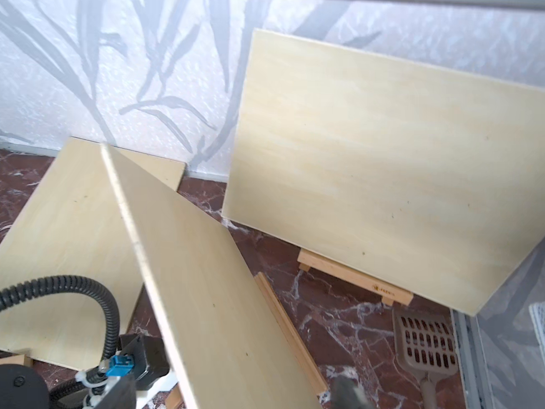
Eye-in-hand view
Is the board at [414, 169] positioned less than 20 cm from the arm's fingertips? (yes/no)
No.
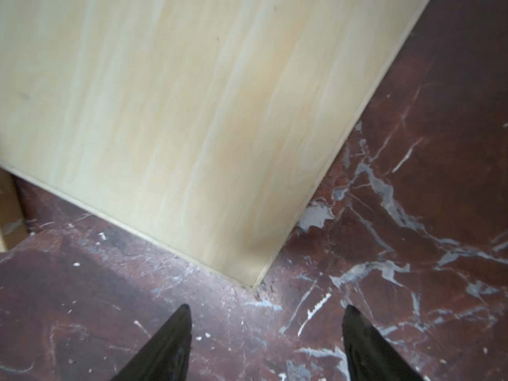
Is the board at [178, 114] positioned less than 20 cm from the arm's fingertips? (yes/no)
Yes.
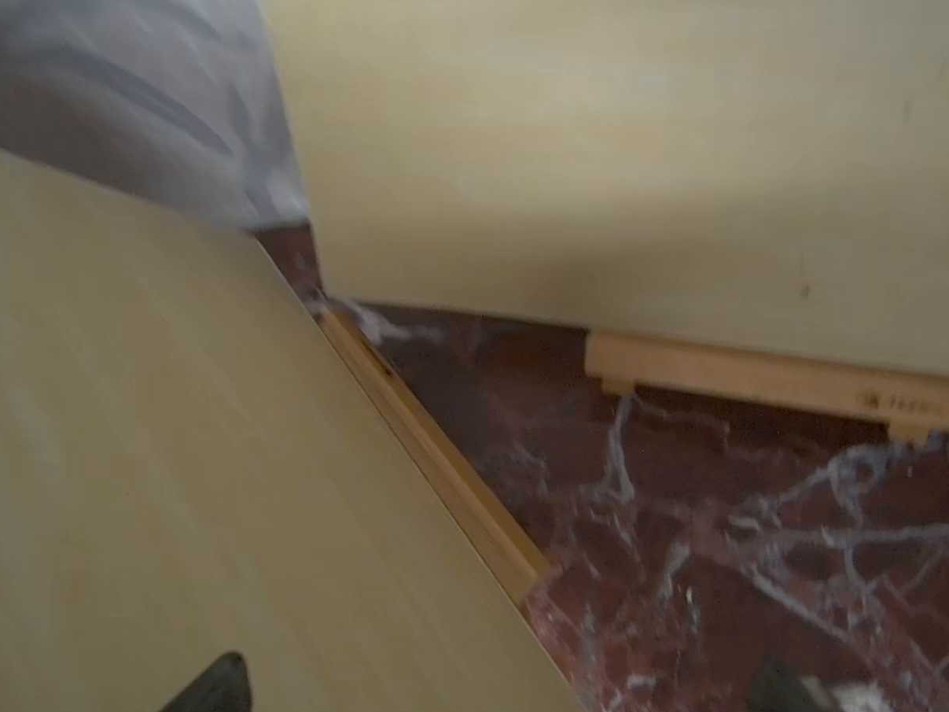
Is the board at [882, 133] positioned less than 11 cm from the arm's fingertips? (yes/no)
No.
